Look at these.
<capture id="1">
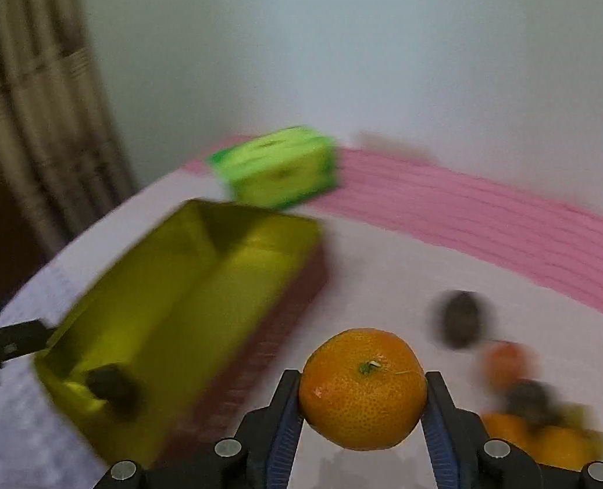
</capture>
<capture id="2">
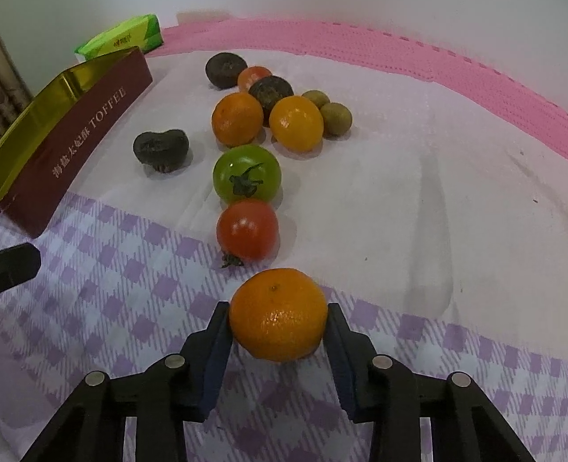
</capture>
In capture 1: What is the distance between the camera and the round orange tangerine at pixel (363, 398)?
9.4 cm.
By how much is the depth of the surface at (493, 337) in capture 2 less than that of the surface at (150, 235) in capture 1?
22.2 cm.
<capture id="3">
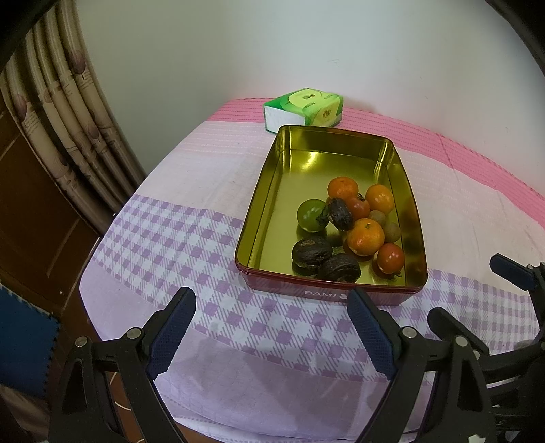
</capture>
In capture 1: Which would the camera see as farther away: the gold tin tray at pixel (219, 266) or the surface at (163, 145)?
The surface at (163, 145).
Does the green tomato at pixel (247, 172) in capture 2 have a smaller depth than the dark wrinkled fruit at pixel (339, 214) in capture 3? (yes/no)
Yes.
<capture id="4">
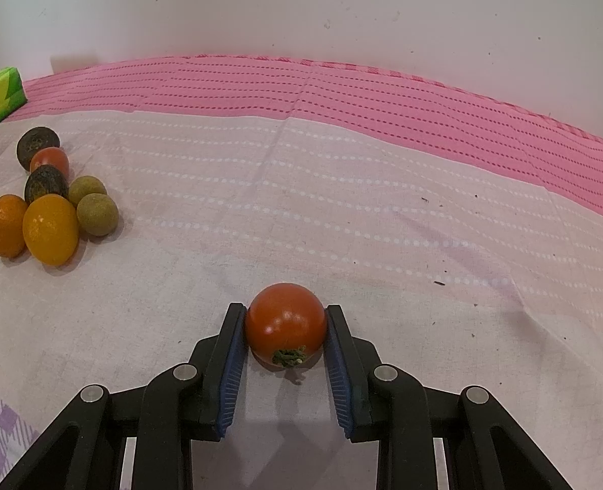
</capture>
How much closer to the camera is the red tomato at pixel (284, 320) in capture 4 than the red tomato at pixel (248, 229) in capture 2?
2.3 cm.
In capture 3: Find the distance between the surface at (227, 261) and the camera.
22.7 cm.
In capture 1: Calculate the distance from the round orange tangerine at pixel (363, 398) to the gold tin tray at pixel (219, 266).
27.0 cm.
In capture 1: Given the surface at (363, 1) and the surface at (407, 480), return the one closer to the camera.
The surface at (407, 480).
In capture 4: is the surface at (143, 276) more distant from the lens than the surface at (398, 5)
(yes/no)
No.
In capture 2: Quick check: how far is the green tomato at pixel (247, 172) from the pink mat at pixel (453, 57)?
37.5 cm.
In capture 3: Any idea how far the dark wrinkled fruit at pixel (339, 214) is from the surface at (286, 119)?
22.2 cm.
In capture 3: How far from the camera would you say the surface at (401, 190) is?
23.2 cm.
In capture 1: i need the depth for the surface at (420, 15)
33.1 cm.
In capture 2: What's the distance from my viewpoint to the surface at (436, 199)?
16.0 cm.
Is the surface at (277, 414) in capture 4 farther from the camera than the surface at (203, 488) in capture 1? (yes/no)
Yes.
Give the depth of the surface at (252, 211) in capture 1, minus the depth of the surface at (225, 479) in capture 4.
24.0 cm.
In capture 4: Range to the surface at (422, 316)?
13.4 cm.
